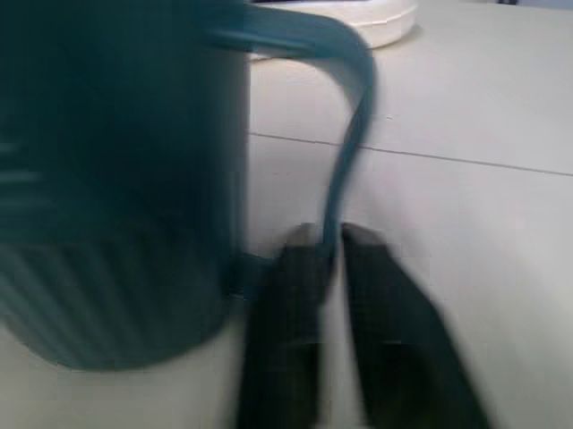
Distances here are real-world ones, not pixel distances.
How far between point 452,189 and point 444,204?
1.4cm

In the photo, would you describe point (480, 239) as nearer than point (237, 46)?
No

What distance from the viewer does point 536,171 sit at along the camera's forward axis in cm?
18.1

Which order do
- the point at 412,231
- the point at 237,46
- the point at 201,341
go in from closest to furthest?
the point at 237,46 → the point at 201,341 → the point at 412,231

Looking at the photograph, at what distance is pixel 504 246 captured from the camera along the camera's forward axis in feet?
0.45

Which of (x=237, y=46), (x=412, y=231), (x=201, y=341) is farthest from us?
(x=412, y=231)

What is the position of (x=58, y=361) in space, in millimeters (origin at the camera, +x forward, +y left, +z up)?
(94, 60, -40)

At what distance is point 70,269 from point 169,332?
30 millimetres

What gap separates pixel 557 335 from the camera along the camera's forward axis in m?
0.11

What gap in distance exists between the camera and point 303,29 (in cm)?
6.1

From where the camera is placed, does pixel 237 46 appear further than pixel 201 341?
No

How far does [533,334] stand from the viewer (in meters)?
0.11

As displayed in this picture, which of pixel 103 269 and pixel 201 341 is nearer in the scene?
pixel 103 269

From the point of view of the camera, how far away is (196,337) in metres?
0.10

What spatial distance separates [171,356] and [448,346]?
6.9cm

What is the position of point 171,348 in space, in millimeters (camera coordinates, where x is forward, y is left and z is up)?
(93, 29, -35)

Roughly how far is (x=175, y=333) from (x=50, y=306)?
0.03 meters

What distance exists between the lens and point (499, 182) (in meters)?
0.17

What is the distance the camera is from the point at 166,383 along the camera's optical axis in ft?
0.31

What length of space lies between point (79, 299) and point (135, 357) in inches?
1.03

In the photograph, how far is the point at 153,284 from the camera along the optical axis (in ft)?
0.25

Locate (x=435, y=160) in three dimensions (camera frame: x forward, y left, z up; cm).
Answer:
(17.8, -7.8, 2.7)

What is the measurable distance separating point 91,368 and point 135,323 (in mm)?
26
